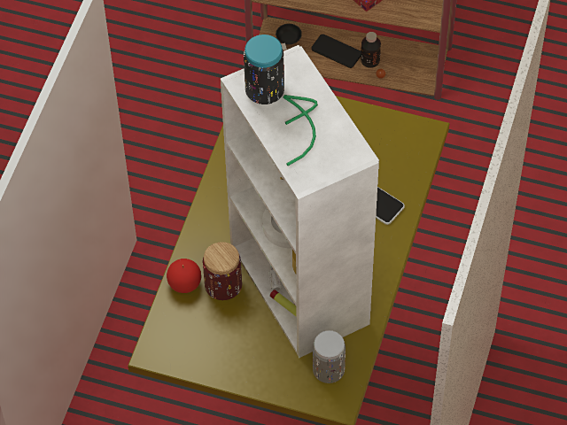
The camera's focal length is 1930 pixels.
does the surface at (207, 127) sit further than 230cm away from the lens yes
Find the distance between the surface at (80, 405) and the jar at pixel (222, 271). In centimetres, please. 116cm
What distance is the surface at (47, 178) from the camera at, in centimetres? 447cm
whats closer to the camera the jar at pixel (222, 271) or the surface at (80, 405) the jar at pixel (222, 271)
